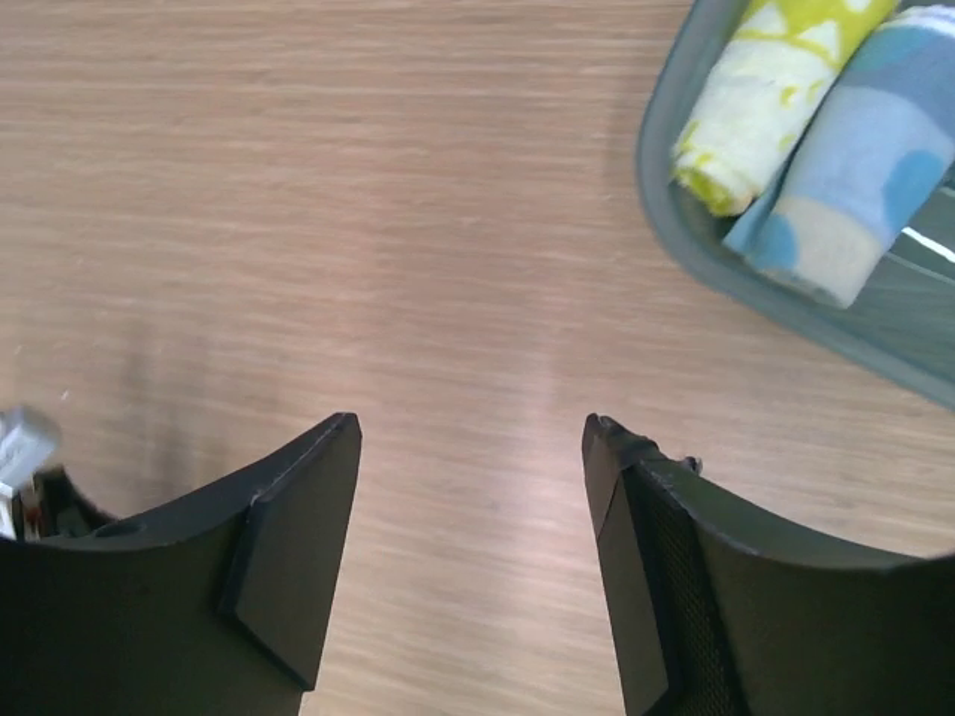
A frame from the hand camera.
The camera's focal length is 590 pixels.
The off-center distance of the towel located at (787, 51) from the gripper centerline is 6.2 inches right.
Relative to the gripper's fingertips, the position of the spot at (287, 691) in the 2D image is lower.
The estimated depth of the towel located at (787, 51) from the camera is 11.6 inches.
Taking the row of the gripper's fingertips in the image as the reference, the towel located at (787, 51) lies above it.
